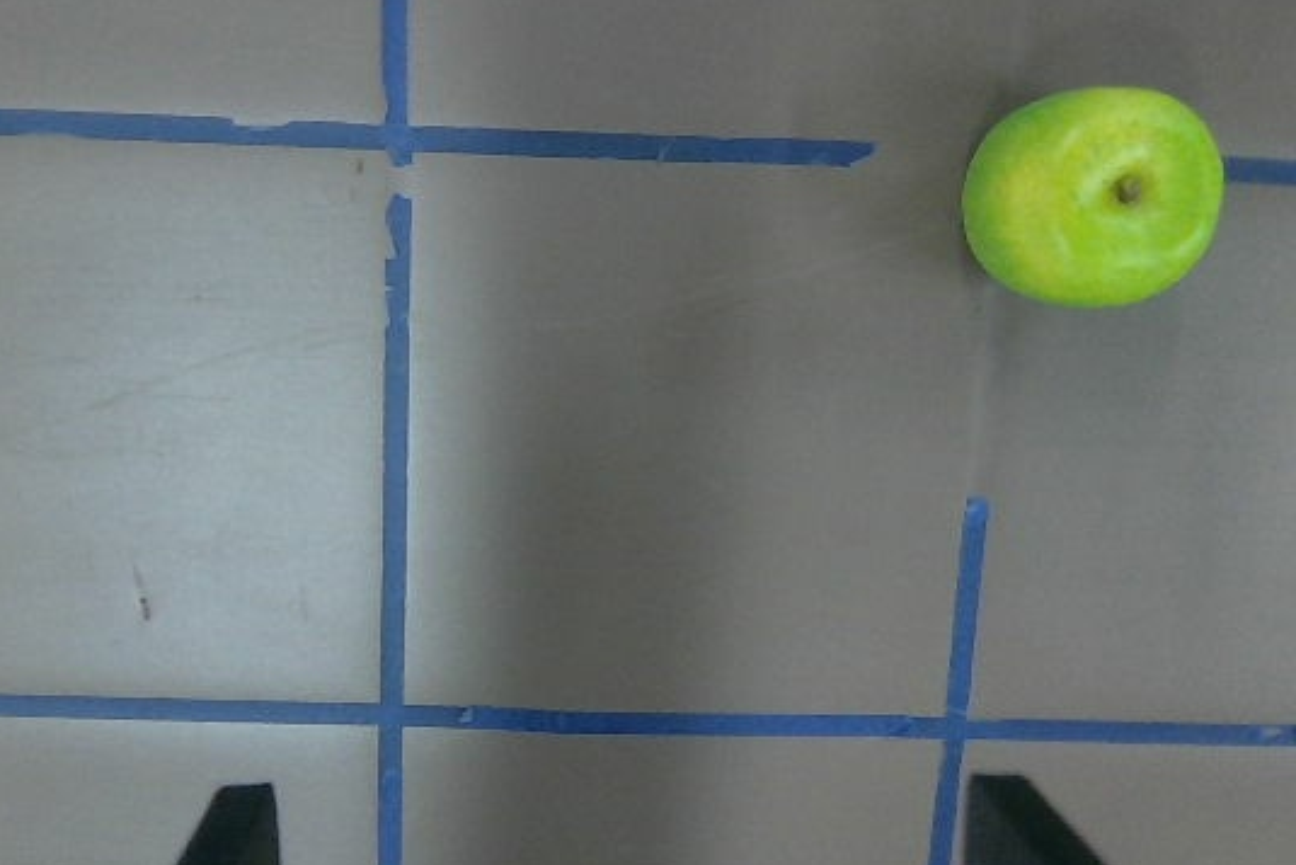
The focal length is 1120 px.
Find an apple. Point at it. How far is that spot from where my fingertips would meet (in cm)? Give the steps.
Where the fingertips would meet: at (614, 801), depth ≈ 16.0 cm
Apple: at (1096, 197), depth ≈ 38.3 cm
Ahead = object depth - fingertip depth = 38.3 - 16.0 = 22.3 cm
Right of the fingertips ≈ 18.1 cm
Down from the fingertips ≈ -12.5 cm
Distance = √(ahead² + right² + down²) = √(22.3² + 18.1² + (-12.5)²) = 31.3 cm
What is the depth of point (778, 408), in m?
0.46
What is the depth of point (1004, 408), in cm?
45.8
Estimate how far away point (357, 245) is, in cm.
44.0
